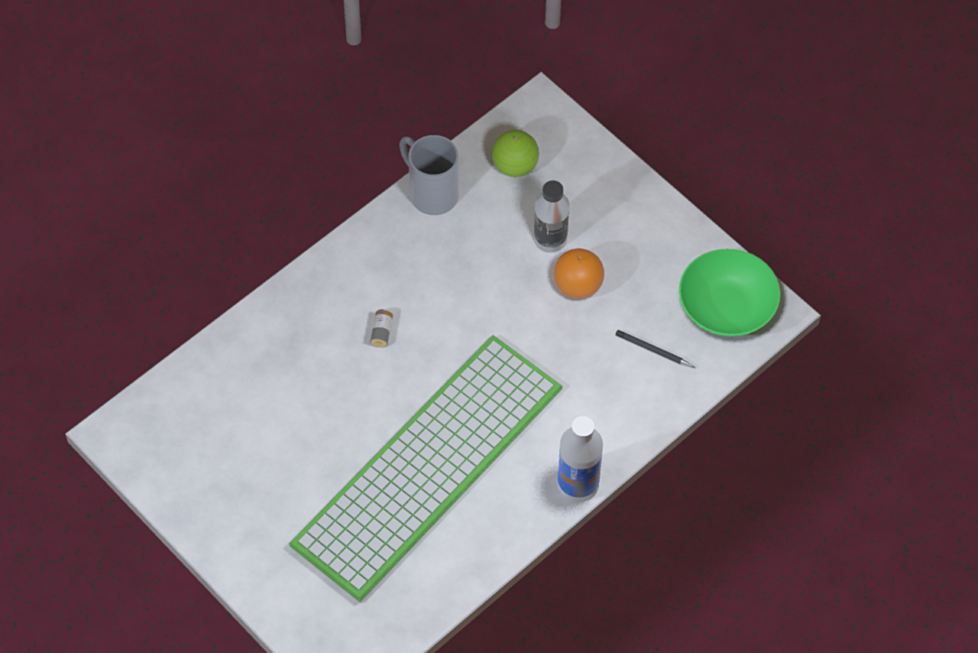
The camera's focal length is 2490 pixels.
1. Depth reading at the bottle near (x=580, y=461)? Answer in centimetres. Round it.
337 cm.
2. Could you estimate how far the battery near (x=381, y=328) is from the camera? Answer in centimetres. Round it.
358 cm.
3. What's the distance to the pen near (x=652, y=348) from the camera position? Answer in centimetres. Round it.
358 cm.
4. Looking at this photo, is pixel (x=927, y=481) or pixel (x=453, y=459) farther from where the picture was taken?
Pixel (x=927, y=481).
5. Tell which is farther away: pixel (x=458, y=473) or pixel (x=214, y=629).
Pixel (x=214, y=629).
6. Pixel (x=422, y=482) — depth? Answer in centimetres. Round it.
347 cm.
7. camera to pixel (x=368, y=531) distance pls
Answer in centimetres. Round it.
343 cm.
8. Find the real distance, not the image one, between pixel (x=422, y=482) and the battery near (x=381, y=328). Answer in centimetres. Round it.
25 cm.
